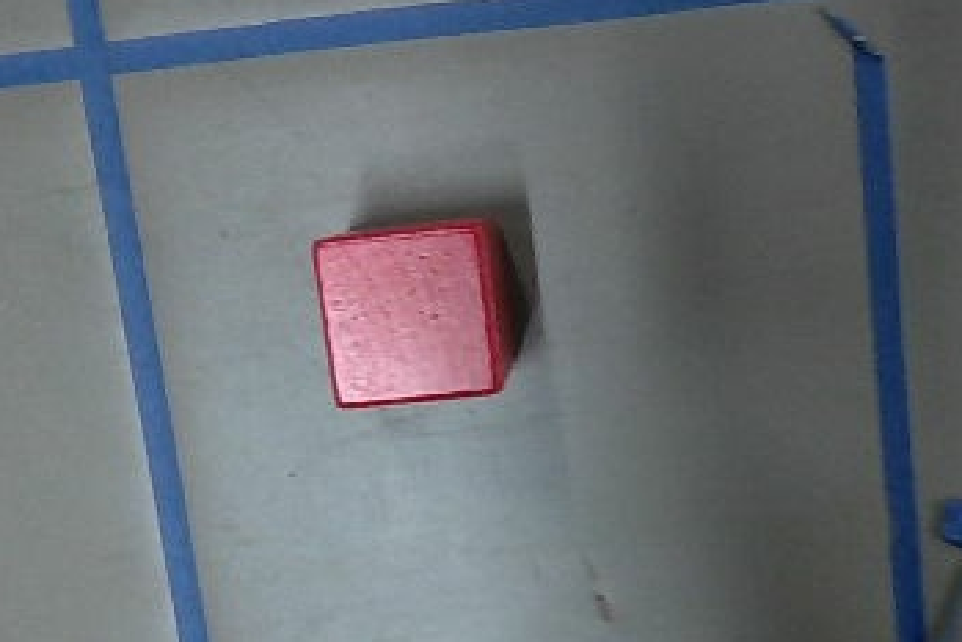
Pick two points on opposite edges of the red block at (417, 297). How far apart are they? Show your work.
Physical size ≈ 4.9 cm
Opposite edges: (409, 226), (429, 398)
Size in pixels = √((429 − 409)² + (398 − 226)²) = 173 px
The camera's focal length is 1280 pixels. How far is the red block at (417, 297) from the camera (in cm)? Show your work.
Distance = focal length × physical size / size in pixels = 1280 × 4.9 / 173 = 36.3 cm
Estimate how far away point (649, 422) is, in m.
0.416
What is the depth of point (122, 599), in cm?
42.6
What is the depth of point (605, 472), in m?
0.419
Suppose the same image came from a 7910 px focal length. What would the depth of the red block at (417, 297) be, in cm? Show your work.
Distance = focal length × physical size / size in pixels = 7910 × 4.9 / 173 = 224.0 cm
